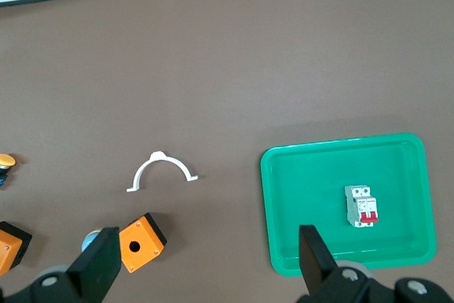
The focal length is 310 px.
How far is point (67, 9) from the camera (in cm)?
67.8
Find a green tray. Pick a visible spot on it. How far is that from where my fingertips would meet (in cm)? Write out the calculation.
Where the fingertips would meet: at (209, 231), depth ~ 16.4 cm
Green tray: at (291, 245), depth ~ 64.1 cm
Forward = object depth - fingertip depth = 64.1 - 16.4 = 47.7 cm
Right of the fingertips ~ 14.2 cm
Down from the fingertips ~ 20.3 cm
Straight-line distance = sqrt(forward**2 + right**2 + down**2) = sqrt(47.7**2 + 14.2**2 + 20.3**2) = 53.7 cm
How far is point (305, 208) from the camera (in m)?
0.643
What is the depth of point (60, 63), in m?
0.675
